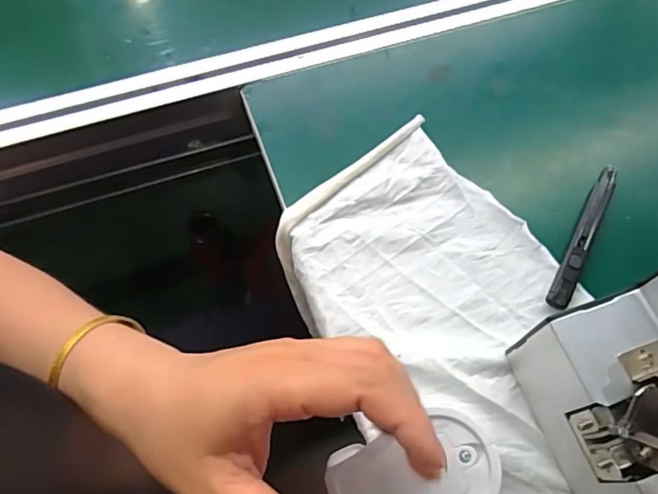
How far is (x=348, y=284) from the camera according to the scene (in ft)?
1.170

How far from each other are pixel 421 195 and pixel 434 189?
1.1cm

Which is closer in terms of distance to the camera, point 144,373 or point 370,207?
point 144,373

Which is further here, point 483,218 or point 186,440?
point 483,218

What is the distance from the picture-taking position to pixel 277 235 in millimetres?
388

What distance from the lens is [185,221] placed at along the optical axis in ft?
2.765

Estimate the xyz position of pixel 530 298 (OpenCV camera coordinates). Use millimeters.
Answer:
(144, 36, 349)

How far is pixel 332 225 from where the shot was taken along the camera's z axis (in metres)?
0.375

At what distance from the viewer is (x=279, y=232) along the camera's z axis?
1.267 feet

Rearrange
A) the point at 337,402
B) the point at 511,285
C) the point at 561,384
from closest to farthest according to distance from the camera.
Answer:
1. the point at 337,402
2. the point at 561,384
3. the point at 511,285

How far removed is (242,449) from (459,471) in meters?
0.121

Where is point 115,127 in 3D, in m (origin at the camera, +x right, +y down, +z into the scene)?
(-0.177, -0.099, 0.425)

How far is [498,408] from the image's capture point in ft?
1.029

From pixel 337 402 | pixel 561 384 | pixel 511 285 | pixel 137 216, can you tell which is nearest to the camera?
pixel 337 402

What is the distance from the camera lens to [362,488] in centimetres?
25.7

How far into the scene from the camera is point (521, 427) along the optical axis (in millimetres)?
310

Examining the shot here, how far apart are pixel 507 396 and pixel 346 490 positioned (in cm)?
12.7

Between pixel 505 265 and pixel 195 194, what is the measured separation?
71.4 cm

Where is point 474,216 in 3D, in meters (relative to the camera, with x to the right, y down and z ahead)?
(0.112, -0.024, 0.379)

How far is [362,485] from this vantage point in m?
0.258

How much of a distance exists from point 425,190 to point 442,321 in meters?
0.106

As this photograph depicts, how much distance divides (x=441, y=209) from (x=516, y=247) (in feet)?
0.207

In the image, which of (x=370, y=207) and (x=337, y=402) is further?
(x=370, y=207)
